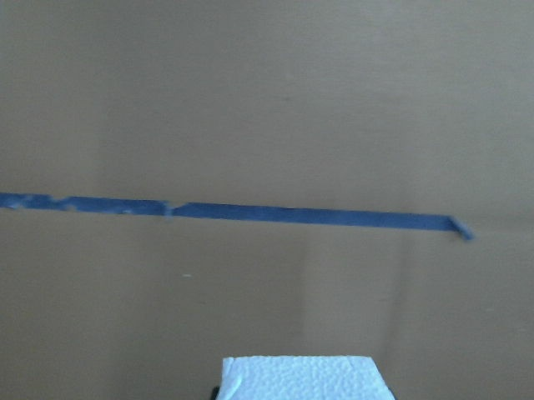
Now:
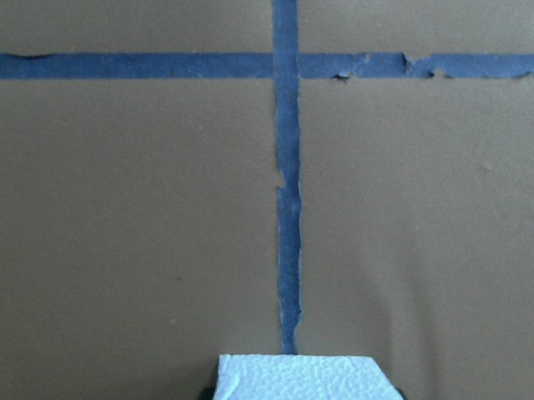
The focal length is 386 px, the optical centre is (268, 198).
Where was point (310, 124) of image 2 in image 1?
out of view
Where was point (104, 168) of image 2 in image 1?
out of view
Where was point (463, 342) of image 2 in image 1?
[74, 373]
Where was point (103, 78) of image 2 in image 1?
out of view
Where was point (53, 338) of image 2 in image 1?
out of view
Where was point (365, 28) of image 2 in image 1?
[32, 179]
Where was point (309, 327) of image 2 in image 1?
out of view
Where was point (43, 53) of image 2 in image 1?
out of view
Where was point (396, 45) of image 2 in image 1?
[49, 189]
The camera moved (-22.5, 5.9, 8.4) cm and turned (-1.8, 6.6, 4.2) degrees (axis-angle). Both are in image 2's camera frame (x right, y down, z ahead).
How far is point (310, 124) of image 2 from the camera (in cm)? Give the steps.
Match in image 1: out of view, so can't triangulate
Depth ≈ 15.1 cm
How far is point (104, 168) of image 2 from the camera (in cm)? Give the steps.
Match in image 1: out of view, so can't triangulate
Depth ≈ 14.6 cm
